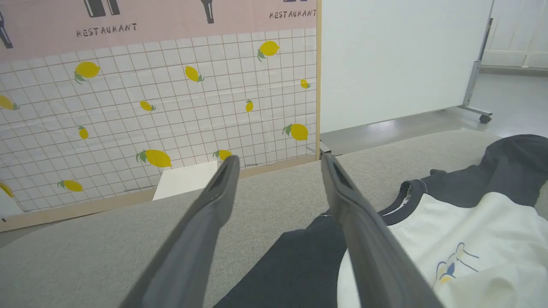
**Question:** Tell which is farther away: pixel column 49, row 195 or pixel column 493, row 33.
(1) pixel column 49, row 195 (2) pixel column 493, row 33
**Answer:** 2

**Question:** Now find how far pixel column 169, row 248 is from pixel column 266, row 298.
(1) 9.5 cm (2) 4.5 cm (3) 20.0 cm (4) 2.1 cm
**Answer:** 3

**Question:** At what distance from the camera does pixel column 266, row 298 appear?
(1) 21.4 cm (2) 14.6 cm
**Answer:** 1

